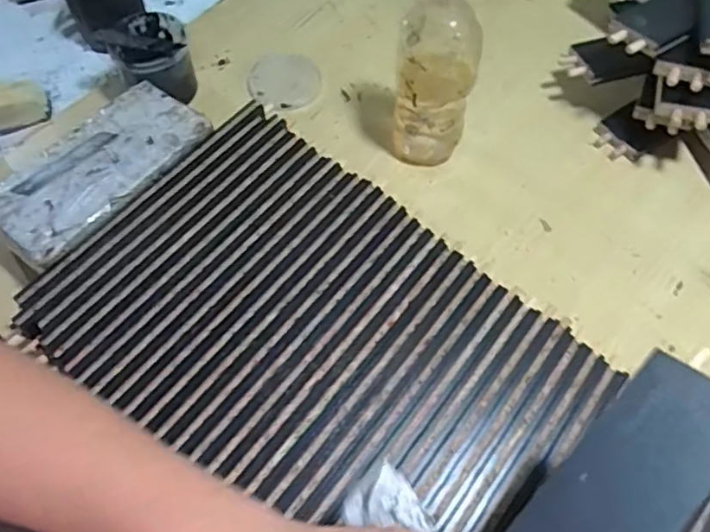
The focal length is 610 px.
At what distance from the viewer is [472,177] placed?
630mm

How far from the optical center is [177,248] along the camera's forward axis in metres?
0.517

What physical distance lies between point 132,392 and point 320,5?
557 millimetres

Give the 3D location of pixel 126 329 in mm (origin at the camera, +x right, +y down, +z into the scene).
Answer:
(-179, 50, 478)

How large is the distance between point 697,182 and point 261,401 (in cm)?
48.7

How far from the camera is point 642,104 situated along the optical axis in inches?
24.44

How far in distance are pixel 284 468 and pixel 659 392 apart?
247mm

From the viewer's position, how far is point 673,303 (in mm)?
555

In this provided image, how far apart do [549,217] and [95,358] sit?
43.0 centimetres

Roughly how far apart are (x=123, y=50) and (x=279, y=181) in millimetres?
235

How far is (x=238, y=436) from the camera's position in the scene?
0.437 metres

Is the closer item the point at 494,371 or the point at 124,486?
the point at 124,486

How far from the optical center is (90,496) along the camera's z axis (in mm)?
292

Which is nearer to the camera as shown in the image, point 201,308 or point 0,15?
point 201,308

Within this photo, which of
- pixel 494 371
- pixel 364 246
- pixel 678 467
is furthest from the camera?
pixel 364 246

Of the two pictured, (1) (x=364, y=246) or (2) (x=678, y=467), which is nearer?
(2) (x=678, y=467)

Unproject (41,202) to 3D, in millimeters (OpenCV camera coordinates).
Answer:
(-274, -56, 528)

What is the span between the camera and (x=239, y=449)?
0.432 m

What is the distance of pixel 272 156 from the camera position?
57.0cm

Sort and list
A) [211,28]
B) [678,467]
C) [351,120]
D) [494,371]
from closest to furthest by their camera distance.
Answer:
[678,467]
[494,371]
[351,120]
[211,28]

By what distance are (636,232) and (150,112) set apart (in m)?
0.482

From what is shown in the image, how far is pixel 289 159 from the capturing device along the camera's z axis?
57.0 centimetres

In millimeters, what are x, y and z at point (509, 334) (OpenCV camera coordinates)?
(121, 54, 482)
